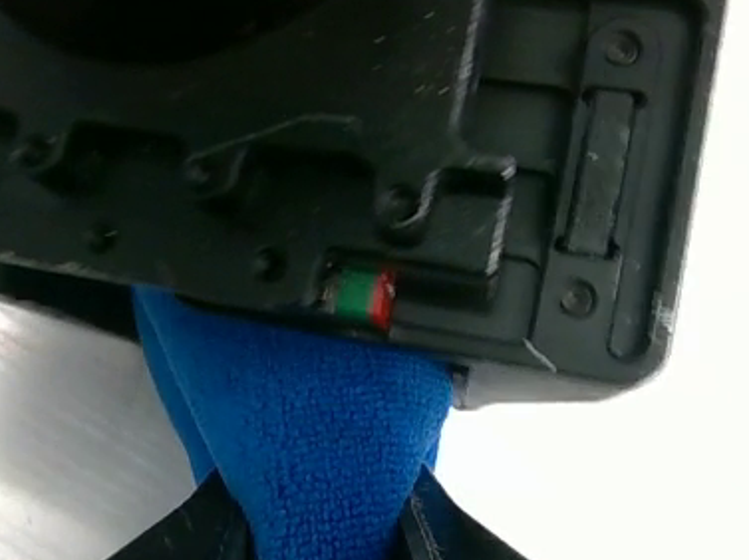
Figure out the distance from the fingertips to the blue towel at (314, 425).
roughly 4.3 cm
